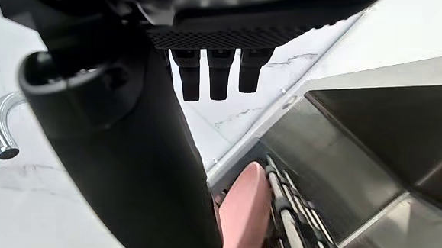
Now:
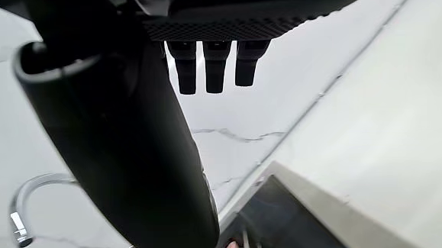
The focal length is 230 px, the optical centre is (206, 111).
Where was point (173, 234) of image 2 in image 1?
on the gripper
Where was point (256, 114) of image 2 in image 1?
hidden
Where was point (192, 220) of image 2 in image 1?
on the gripper
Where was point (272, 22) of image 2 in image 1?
on the gripper
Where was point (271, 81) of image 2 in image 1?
out of view
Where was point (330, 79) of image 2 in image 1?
out of view
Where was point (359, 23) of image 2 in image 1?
out of view
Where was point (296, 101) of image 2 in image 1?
hidden
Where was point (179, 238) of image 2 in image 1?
on the gripper
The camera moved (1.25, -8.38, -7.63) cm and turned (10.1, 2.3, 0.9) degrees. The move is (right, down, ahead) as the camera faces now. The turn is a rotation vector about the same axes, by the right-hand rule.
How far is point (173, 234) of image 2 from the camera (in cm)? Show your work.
In image 1: it moves with the camera, so can't triangulate
Estimated depth ≈ 8.0 cm
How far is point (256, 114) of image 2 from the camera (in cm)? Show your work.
In image 1: hidden, so can't triangulate
Estimated depth ≈ 56.2 cm
